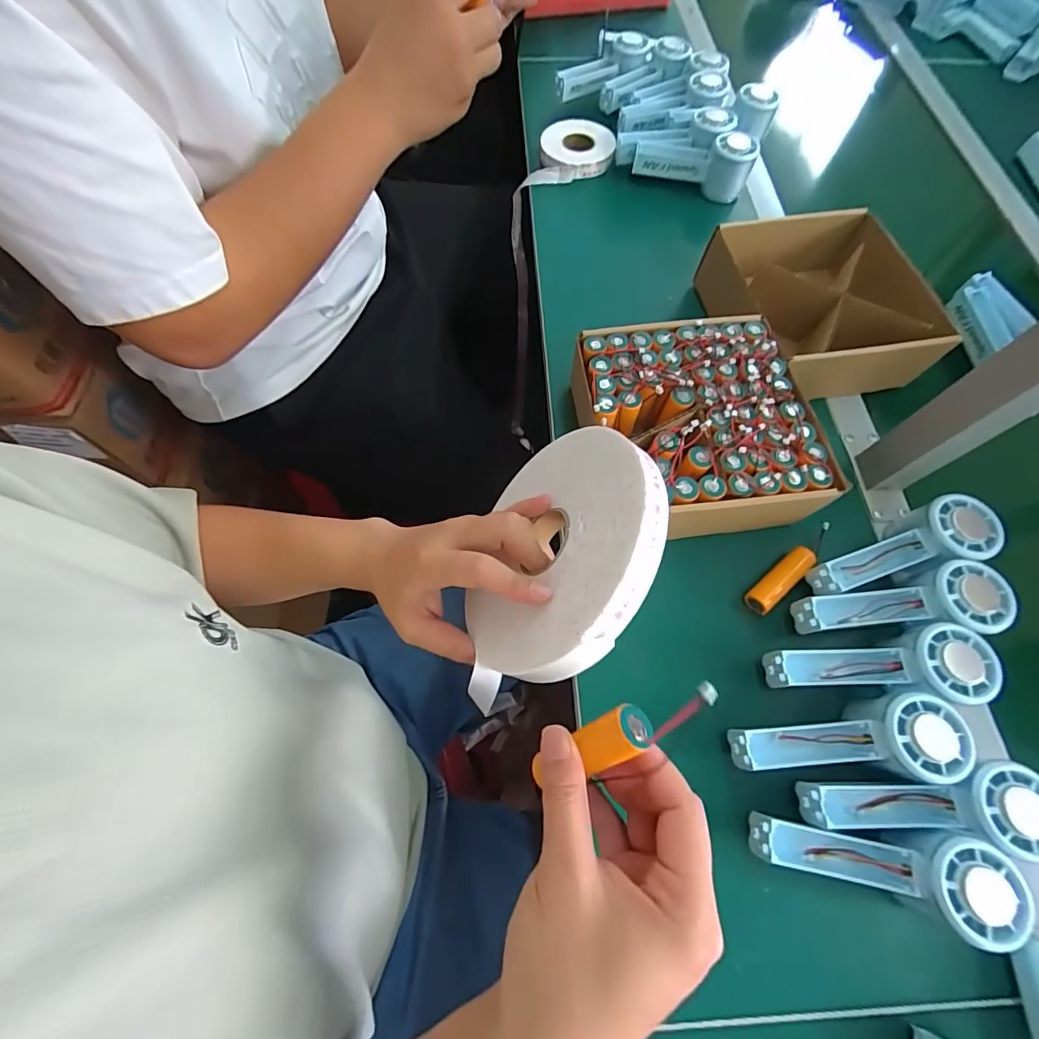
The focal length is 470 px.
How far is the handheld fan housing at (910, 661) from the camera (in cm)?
36.3
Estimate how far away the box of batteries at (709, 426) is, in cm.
43.4
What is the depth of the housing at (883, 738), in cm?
34.4
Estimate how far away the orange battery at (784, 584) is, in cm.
41.4
